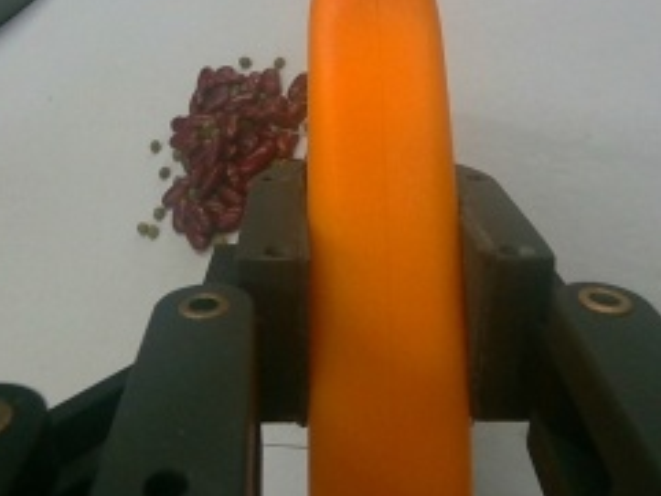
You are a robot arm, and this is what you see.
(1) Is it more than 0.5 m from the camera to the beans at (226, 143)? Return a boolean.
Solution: False
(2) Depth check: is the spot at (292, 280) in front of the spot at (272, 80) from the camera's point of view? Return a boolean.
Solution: True
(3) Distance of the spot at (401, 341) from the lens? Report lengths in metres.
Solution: Around 0.079 m
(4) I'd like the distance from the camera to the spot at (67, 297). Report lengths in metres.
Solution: Around 0.235 m
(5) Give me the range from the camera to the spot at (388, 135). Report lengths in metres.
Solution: Around 0.074 m
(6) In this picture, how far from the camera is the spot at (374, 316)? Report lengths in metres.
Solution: Around 0.080 m
